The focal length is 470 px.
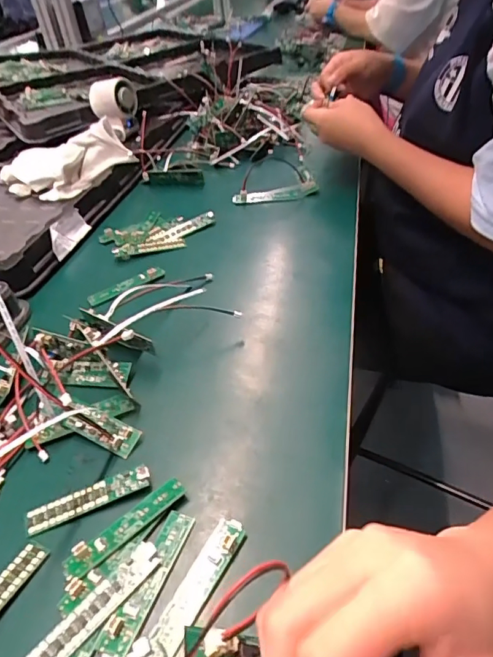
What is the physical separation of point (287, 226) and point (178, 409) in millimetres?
278

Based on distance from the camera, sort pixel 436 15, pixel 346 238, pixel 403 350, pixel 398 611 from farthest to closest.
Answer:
pixel 436 15 > pixel 403 350 > pixel 346 238 > pixel 398 611

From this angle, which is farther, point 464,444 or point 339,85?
point 464,444

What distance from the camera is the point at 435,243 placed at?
1.912ft

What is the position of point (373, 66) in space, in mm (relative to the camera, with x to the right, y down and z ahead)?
(191, -394, 709)

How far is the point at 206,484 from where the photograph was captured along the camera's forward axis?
32.2 cm

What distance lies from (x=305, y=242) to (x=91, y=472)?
0.322m

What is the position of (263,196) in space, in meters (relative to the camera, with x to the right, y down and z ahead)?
(0.022, -0.170, 0.608)

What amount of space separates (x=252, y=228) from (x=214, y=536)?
377 mm

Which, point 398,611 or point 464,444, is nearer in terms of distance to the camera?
point 398,611

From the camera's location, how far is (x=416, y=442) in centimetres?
110.4

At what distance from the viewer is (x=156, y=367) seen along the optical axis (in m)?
0.413

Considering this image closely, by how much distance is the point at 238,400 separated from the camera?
0.377 meters

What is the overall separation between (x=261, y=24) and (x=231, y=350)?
131.6 centimetres

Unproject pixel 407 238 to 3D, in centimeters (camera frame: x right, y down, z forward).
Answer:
(21.0, -11.7, 61.4)

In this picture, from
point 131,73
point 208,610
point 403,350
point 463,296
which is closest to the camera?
point 208,610

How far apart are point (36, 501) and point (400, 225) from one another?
0.518m

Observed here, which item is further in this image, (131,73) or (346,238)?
(131,73)

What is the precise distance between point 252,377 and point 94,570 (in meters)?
0.181

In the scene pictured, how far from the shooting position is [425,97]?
586 mm

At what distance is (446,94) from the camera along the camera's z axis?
1.694ft

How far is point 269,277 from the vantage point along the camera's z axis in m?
0.492

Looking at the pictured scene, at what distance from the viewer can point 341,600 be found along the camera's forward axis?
0.147 metres
